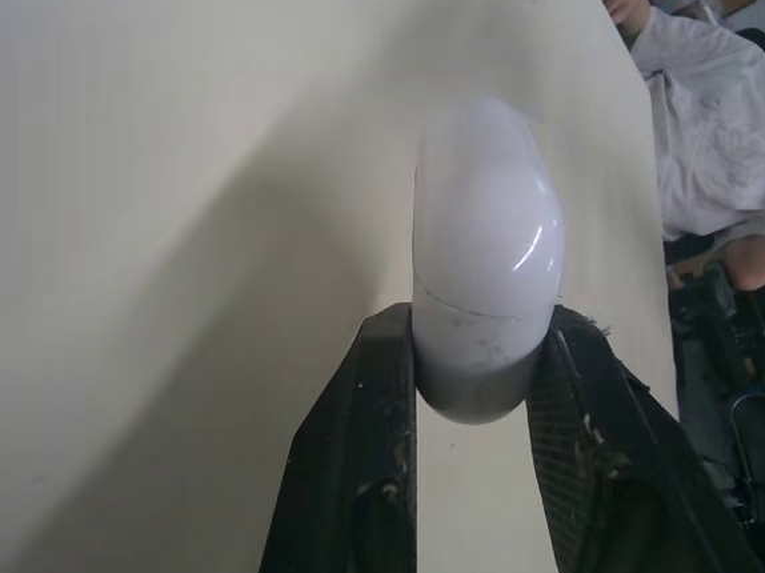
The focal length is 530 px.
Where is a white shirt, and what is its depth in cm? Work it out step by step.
Position in the image: (724, 139)
Opposite edges: (700, 21), (738, 238)
Span in the image = sqrt((738 - 700)**2 + (238 - 21)**2) = 220 px
True span ~ 41.9 cm
Distance = focal length * true span / span in the image = 530 * 41.9 / 220 = 100.9 cm
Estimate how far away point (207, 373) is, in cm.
9.9
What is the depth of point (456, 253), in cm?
6.7
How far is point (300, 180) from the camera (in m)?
0.135
